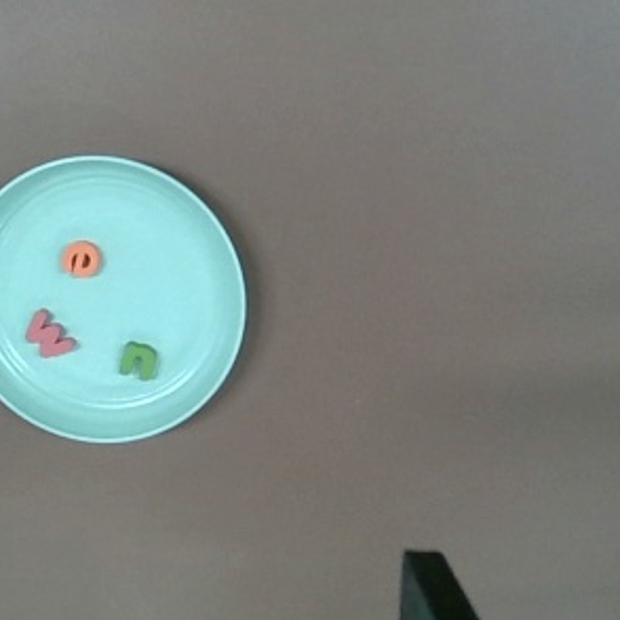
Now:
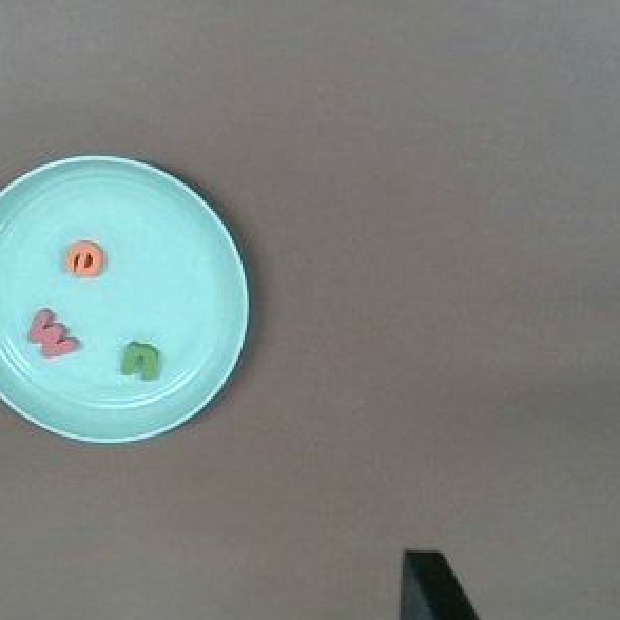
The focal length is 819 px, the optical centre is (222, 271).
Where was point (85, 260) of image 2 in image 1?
[82, 260]
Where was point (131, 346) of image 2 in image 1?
[129, 347]
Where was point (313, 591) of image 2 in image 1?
[311, 591]
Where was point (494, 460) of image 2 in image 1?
[492, 460]
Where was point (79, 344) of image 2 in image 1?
[76, 345]
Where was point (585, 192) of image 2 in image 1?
[582, 192]
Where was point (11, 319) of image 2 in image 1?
[8, 319]
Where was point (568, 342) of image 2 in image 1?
[566, 342]
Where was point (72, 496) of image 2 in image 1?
[71, 497]
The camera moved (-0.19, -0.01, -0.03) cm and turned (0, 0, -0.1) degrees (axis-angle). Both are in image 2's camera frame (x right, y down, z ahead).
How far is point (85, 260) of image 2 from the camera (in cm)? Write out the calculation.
Same point in image 1: (82, 260)
Lens distortion: small
With the camera's turn undone = (82, 260) rotated by (0, 0, 0.1) degrees = (82, 260)
Disparity in x = 82 - 85 = -3 px, too small to triangulate
Estimated depth ≈ 55.9 cm
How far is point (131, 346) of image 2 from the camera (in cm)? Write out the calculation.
Same point in image 1: (129, 347)
Lens distortion: small
With the camera's turn undone = (129, 347) rotated by (0, 0, 0.1) degrees = (129, 347)
Disparity in x = 129 - 131 = -2 px, too small to triangulate
Estimated depth ≈ 57.1 cm
